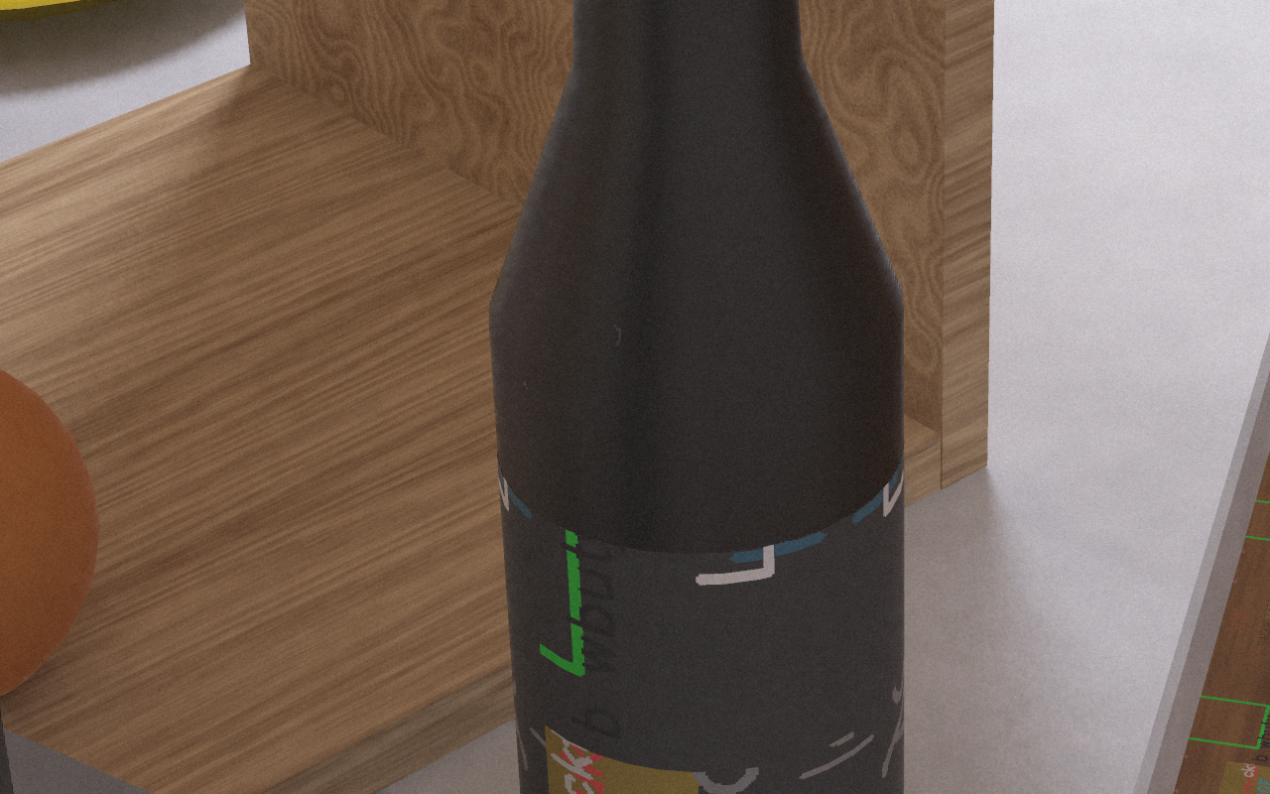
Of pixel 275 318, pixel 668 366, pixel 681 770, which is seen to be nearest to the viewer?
pixel 668 366

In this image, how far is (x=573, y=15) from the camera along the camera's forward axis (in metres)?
0.501

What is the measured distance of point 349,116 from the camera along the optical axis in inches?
33.73

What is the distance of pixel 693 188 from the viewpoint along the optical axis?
0.496 m

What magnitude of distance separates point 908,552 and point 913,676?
4.1 centimetres

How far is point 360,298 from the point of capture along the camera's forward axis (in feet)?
2.572

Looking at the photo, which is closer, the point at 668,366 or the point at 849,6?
the point at 668,366

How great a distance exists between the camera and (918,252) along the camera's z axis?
2.338ft

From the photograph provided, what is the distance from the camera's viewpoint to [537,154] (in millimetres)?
802

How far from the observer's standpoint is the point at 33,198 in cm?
82.8

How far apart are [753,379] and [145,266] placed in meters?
0.323

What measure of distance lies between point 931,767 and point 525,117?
206 mm

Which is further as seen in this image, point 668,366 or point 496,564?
point 496,564

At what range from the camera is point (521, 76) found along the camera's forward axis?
79.5 centimetres

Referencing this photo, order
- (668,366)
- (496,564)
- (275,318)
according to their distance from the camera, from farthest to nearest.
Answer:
(275,318), (496,564), (668,366)

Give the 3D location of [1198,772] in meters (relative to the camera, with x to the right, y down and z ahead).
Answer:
(0.252, 0.168, 1.637)

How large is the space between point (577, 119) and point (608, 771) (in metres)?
0.101

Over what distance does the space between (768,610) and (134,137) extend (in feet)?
1.210

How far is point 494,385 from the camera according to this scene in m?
0.529

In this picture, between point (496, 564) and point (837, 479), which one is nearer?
point (837, 479)

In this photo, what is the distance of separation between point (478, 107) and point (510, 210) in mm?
24

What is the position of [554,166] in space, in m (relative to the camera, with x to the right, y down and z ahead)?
(-0.011, -0.032, 0.508)

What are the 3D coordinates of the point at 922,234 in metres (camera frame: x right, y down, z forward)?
(0.056, -0.032, 0.710)
